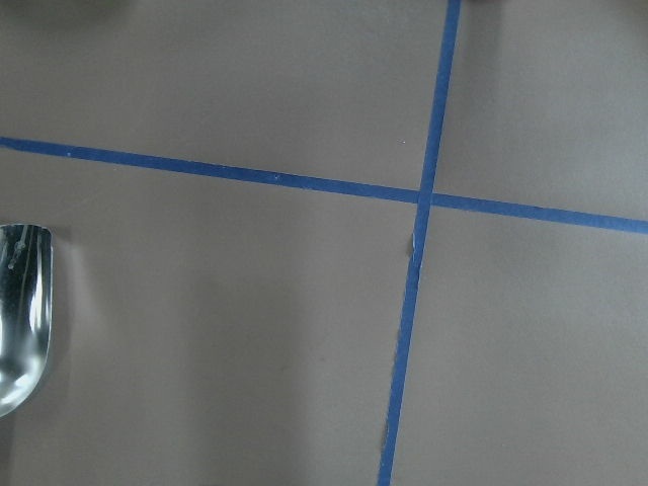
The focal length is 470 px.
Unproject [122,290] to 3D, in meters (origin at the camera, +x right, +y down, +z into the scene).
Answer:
(-0.164, 0.039, 0.379)

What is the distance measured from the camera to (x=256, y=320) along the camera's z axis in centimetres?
37.5

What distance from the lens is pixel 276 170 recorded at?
371mm

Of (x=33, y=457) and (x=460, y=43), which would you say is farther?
(x=33, y=457)

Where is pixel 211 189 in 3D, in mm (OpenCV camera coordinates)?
(-91, -41, 373)

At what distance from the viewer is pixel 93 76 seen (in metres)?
0.374

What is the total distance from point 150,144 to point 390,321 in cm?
23.8

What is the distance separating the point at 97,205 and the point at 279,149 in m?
0.154

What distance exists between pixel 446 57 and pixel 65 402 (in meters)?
0.413

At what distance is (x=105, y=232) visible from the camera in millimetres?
378

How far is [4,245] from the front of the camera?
370mm

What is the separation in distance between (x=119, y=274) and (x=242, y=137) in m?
0.149

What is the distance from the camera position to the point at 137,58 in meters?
0.372

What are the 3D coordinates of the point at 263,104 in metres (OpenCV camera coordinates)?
(-0.048, -0.108, 0.369)

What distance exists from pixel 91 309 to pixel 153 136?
14.9 cm

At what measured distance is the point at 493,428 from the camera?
37.1 centimetres

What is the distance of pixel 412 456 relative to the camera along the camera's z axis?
37.4 centimetres

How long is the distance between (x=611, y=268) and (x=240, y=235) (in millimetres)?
291

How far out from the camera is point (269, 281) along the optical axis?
37.4 centimetres
